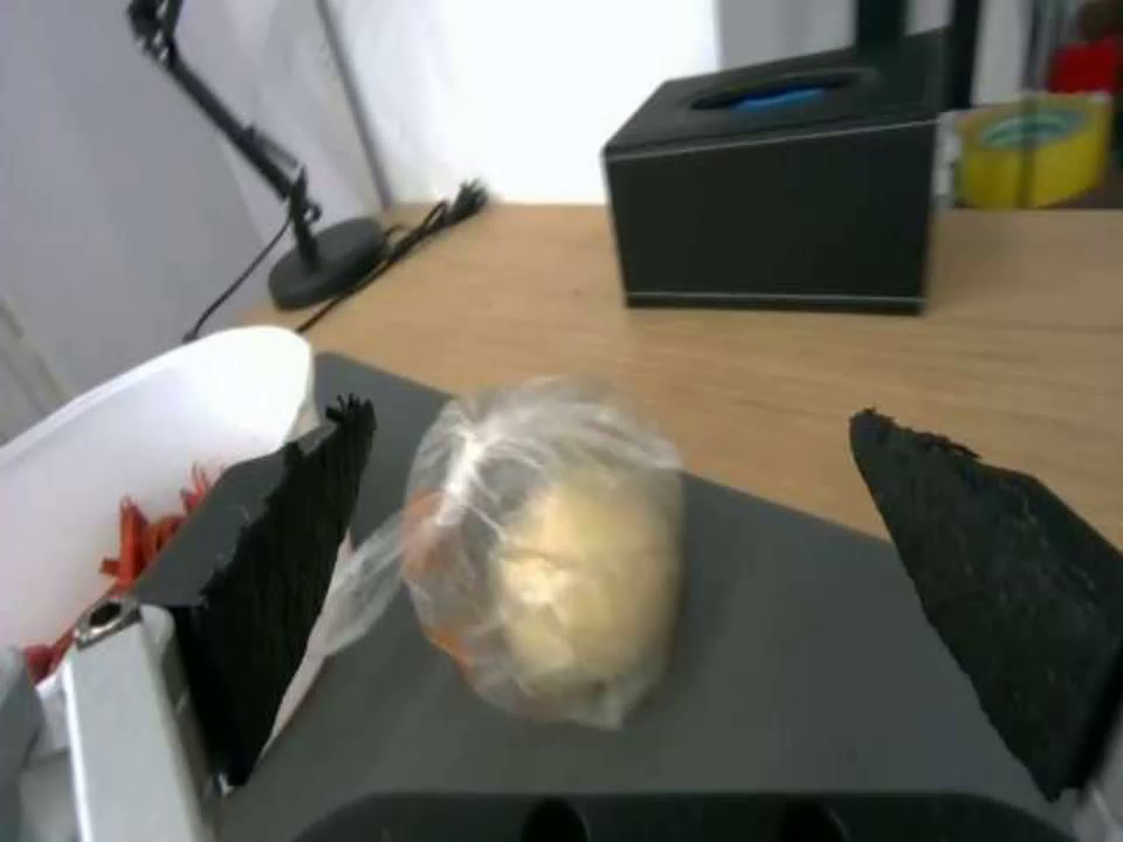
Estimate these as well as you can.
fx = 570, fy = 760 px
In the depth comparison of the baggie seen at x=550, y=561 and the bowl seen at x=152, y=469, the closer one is the baggie.
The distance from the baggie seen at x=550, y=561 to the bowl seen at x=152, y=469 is 30.8 centimeters.
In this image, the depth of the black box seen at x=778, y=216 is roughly 34.6 centimeters.
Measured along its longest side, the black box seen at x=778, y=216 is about 19.4 centimeters.
